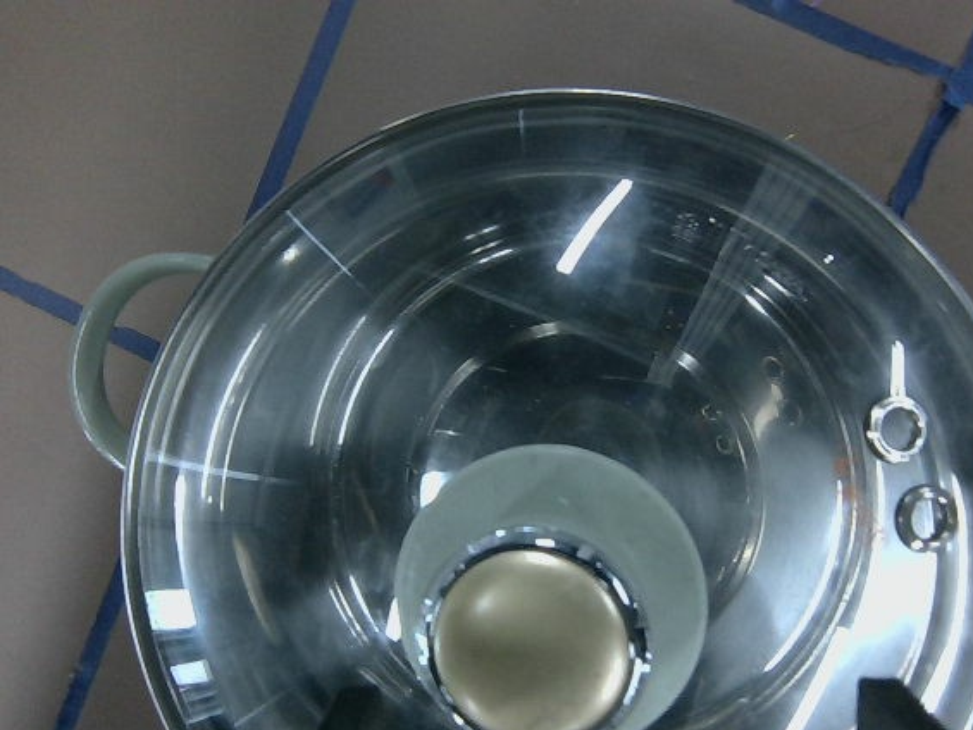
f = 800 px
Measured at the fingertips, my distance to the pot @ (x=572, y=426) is 15.4 centimeters.
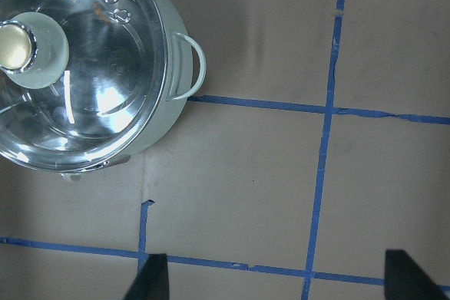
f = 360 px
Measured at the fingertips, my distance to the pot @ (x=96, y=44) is 36.5 centimeters.
